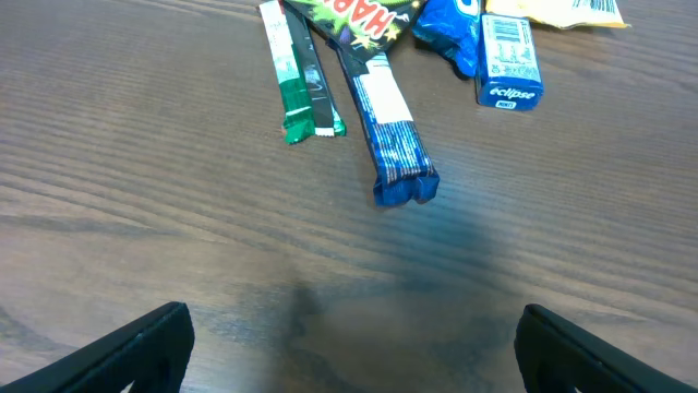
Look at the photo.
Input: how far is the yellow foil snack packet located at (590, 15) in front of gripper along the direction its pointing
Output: around 241 millimeters
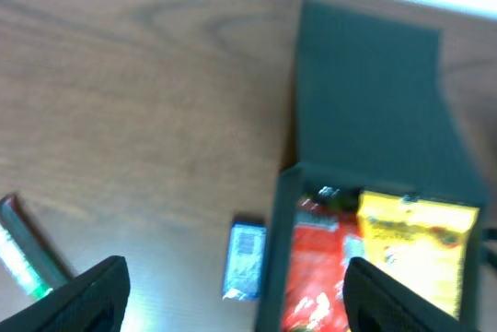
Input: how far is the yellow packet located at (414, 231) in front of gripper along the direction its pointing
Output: around 171 millimeters
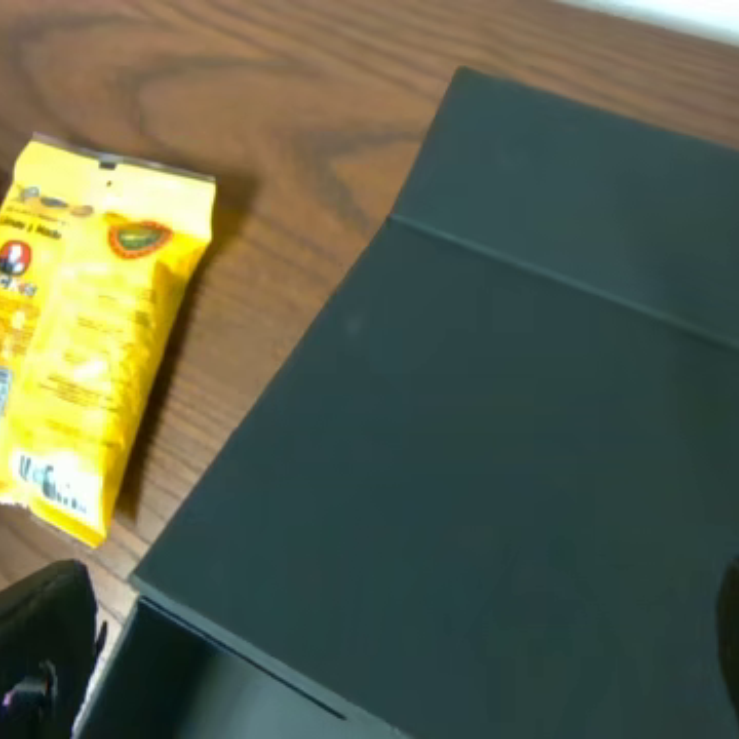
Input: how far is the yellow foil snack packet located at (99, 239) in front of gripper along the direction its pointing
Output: around 222 millimeters
